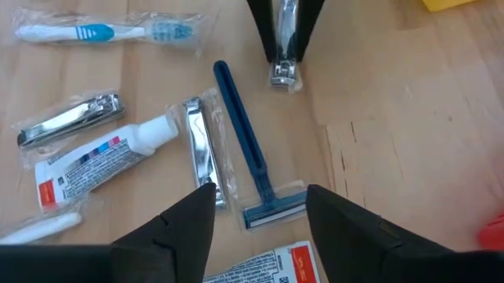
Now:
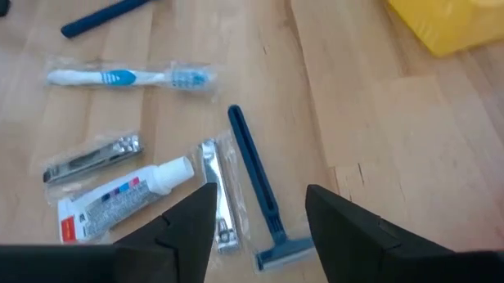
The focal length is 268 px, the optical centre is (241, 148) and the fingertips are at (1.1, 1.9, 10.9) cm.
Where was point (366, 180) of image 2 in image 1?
[358, 139]
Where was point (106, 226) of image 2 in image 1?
[87, 189]
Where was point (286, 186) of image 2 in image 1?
[275, 145]
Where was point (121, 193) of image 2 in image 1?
[101, 153]
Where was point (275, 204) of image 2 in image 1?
[263, 163]
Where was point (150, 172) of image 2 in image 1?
[132, 131]
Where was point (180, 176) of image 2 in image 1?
[164, 136]
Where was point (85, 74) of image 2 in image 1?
[58, 30]
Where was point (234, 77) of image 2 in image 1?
[220, 29]
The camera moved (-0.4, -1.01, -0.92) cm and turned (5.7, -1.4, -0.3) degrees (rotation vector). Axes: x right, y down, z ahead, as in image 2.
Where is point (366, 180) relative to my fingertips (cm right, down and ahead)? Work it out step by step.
In image 1: (358, 139)
Lens distortion: small
With the camera's turn undone = (358, 139) rotated by (-5.7, 1.4, 0.3) degrees = (366, 166)
Disparity in y = 166 − 180 = -14 px
Pixels from centre = 166 − 148 = 18 px
Depth = (focal length × move down − pixels from centre × move ahead) / disparity = (268 × (-1.01) − 18 × (-0.92)) / (-14) = (-270.68 − (-16.56)) / (-14) = -254.12 / (-14) = 18.2 cm
Right of the camera = (x − centre x) × depth / focal length = (366 − 241) × 18.2 / 268 = 8.5 cm
Down from the camera = (y − centre y) × depth / focal length = (180 − 148) × 18.2 / 268 = 2.2 cm
From the fingertips = (right, down, depth) − fingertips = (8.5, 2.2, 18.2) − (1.1, 1.9, 10.9) = (7.4, 0.3, 7.3) cm
Is that point where the fingertips would close? no
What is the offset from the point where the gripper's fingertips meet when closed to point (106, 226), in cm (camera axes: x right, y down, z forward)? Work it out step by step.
In image 1: (87, 189)
Lens distortion: small
With the camera's turn undone = (87, 189) rotated by (-5.7, 1.4, 0.3) degrees = (92, 215)
Disparity in x = 92 − 106 = -14 px
Pixels from centre = 92 − 241 = -149 px
Depth = (focal length × move right − pixels from centre × move ahead) / disparity = (268 × (-0.4) − (-149) × (-0.92)) / (-14) = (-107.2 − 137.08) / (-14) = -244.28 / (-14) = 17.4 cm
Right of the camera ≈ -8.9 cm
Down from the camera ≈ 5.2 cm
From the fingertips = (right, down, depth) − fingertips = (-8.9, 5.2, 17.4) − (1.1, 1.9, 10.9) = (-10.0, 3.3, 6.5) cm
Is that point where the fingertips would close? no
